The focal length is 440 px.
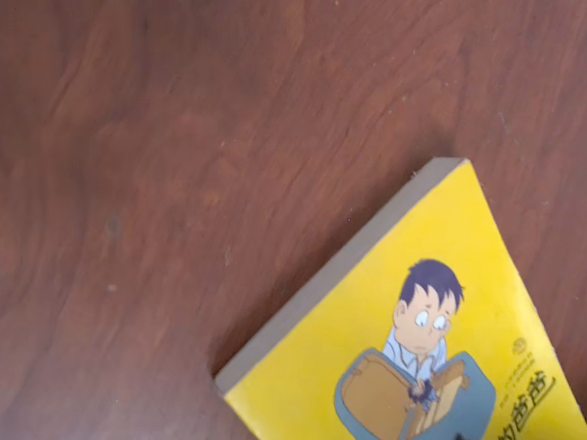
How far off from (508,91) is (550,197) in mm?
71

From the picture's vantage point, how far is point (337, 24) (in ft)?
0.598

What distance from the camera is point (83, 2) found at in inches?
5.59

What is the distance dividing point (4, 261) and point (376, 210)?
14.2 centimetres

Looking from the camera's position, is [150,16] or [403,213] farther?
[403,213]

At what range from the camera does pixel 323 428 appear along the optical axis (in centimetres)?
18.8

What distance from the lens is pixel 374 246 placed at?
0.615 feet

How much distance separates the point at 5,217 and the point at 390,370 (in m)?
0.158

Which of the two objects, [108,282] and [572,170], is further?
[572,170]

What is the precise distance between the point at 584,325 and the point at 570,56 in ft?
0.544

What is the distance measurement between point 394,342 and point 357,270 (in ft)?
0.127

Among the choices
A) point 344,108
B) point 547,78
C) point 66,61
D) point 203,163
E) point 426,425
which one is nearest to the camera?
point 66,61

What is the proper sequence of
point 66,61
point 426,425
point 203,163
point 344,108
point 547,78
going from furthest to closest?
point 547,78 > point 426,425 > point 344,108 > point 203,163 > point 66,61

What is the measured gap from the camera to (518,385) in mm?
242

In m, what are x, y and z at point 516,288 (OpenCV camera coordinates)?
(0.118, 0.034, 0.229)

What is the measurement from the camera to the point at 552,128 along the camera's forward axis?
0.254m

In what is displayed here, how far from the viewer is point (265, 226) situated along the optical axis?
0.179 m

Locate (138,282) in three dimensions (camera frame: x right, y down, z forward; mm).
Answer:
(-54, 21, 161)

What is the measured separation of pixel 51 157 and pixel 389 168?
0.443 feet

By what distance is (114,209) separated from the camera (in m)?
0.155

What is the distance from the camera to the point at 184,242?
166 millimetres

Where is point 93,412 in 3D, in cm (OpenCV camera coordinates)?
(-6.9, 6.2, 16.0)

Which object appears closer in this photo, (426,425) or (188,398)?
(188,398)
